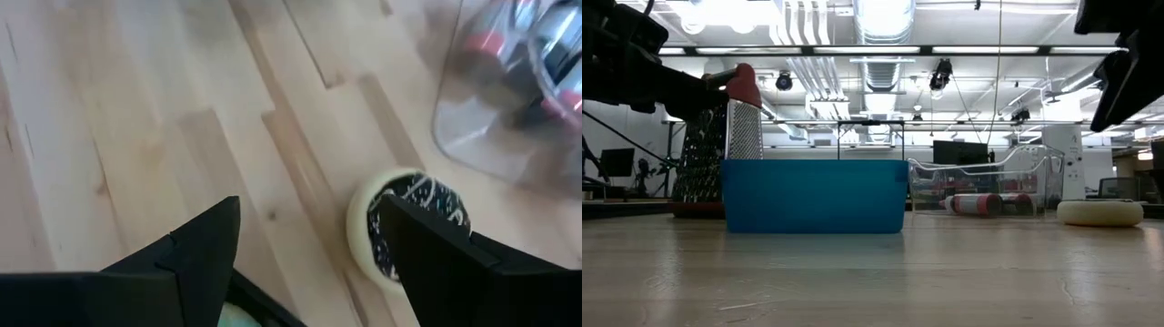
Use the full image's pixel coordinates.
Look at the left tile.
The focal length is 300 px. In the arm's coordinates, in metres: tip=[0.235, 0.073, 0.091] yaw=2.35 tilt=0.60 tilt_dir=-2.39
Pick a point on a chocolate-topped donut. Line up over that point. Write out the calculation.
Chocolate-topped donut: at (425, 190)
Going straight down, the gripper lands at: (302, 222)
Gap right in the image ≈ 0.078 m
Gap up in the image ≈ 0.020 m
Image right, in the arm's axes = (cos(yaw), sin(yaw)) = (cos(2.35), sin(2.35)) = (-0.703, 0.711)
Image up, in the arm's axes = (-sin(yaw), cos(yaw)) = (-0.711, -0.703)
Move = gap right × image right + gap up × image up = 0.078 × (-0.703, 0.711) + 0.020 × (-0.711, -0.703) = (-0.069, 0.041) m
Target = tip + move = (0.235, 0.073) + (-0.069, 0.041) = (0.166, 0.114) m
Length of the move = √((-0.069)² + 0.041²) = 0.080 m
Lined up already (within 0.02 m)? 0.080 ≥ 0.02, so no
